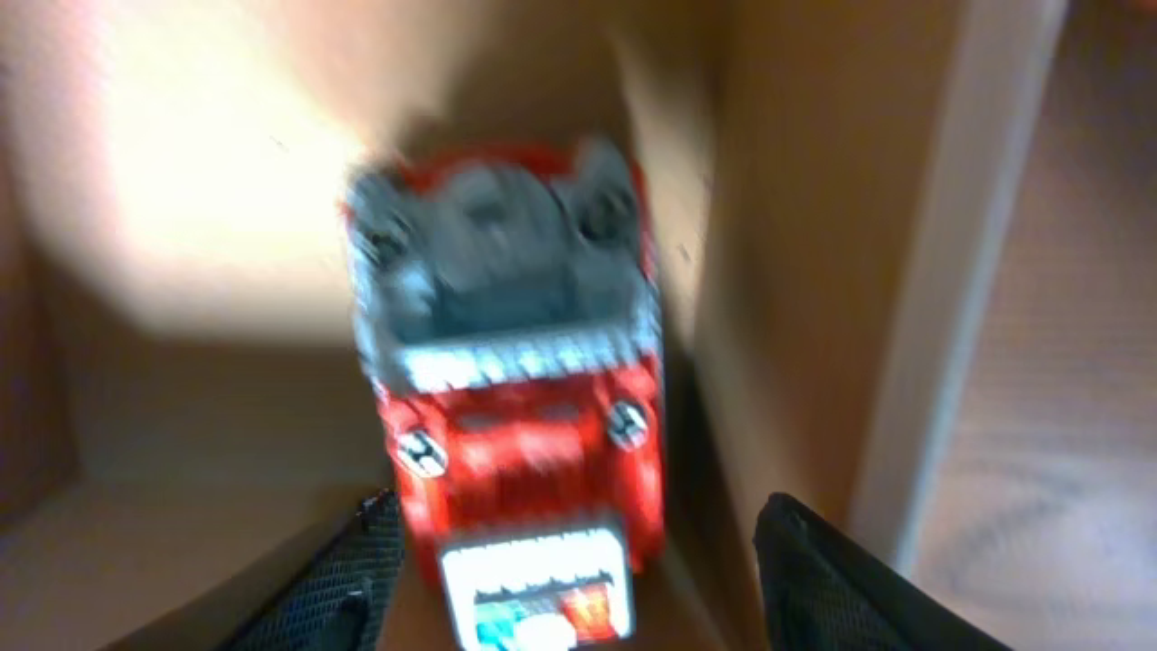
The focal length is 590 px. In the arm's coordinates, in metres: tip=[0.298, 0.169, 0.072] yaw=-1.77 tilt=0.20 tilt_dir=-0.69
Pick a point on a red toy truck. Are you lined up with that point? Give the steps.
Red toy truck: pixel (516, 434)
Where the gripper would land: (562, 475)
Error right in the image ≈ -0.008 m
Error up in the image ≈ 0.009 m
Image right, in the arm's axes = (cos(yaw), sin(yaw)) = (cos(-1.77), sin(-1.77)) = (-0.198, -0.980)
Image up, in the arm's axes = (-sin(yaw), cos(yaw)) = (0.980, -0.198)
Move = error right × image right + error up × image up = -0.008 × (-0.198, -0.980) + 0.009 × (0.980, -0.198) = (0.010, 0.006) m
Target = tip + move = (0.298, 0.169) + (0.010, 0.006) = (0.308, 0.175) m
Distance to move = √(0.010² + 0.006²) = 0.012 m
Lined up (within 0.02 m)? 0.012 < 0.02, so yes
